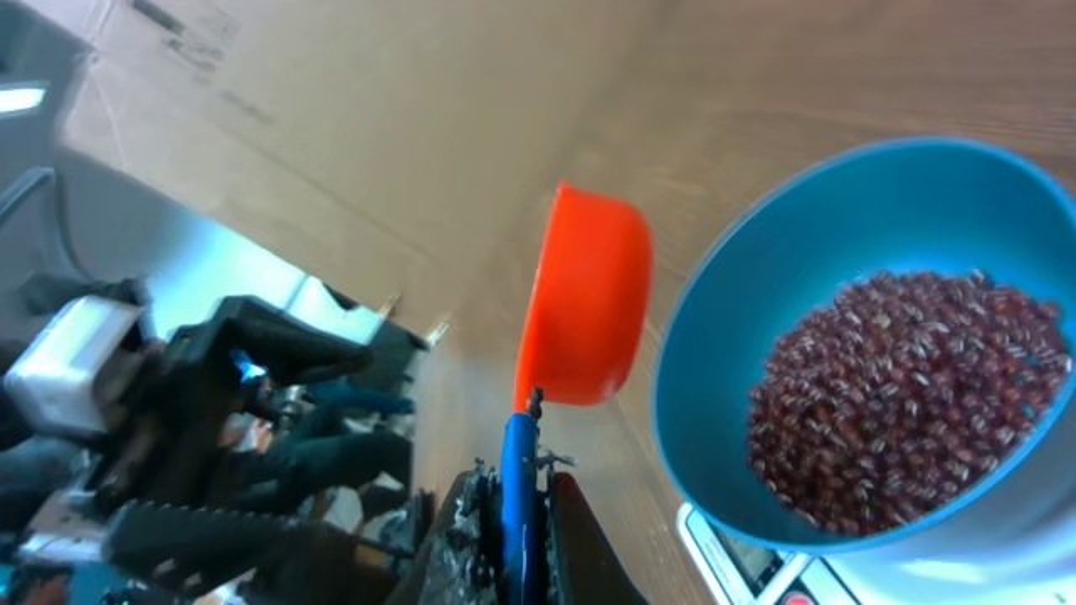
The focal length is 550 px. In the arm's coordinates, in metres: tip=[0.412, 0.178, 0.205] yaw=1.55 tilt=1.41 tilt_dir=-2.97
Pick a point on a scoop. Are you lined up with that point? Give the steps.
Scoop: at (596, 263)
Spot straight below the gripper: below the image
Offset right in the image ≈ 0.013 m
Offset up in the image ≈ 0.068 m
Image right, in the arm's axes = (cos(yaw), sin(yaw)) = (cos(1.55), sin(1.55)) = (0.021, 1.000)
Image up, in the arm's axes = (-sin(yaw), cos(yaw)) = (-1.000, 0.021)
Move = offset right * image right + offset up * image up = 0.013 * (0.021, 1.000) + 0.068 * (-1.000, 0.021) = (-0.068, 0.014) m
Goal = tip + move = (0.412, 0.178) + (-0.068, 0.014) = (0.344, 0.192) m
Distance to move = sqrt((-0.068)^2 + 0.014^2) = 0.069 m
Lined up (within 0.02 m)? 0.069 >= 0.02, so no
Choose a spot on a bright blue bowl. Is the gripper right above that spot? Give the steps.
Bright blue bowl: at (917, 204)
Spot straight below the gripper: below the image
Offset right in the image ≈ 0.085 m
Offset up in the image ≈ 0.156 m
Image right, in the arm's axes = (cos(yaw), sin(yaw)) = (cos(1.55), sin(1.55)) = (0.021, 1.000)
Image up, in the arm's axes = (-sin(yaw), cos(yaw)) = (-1.000, 0.021)
Move = offset right * image right + offset up * image up = 0.085 * (0.021, 1.000) + 0.156 * (-1.000, 0.021) = (-0.154, 0.088) m
Goal = tip + move = (0.412, 0.178) + (-0.154, 0.088) = (0.258, 0.266) m
Distance to move = sqrt((-0.154)^2 + 0.088^2) = 0.177 m
Lined up (within 0.02 m)? 0.177 >= 0.02, so no
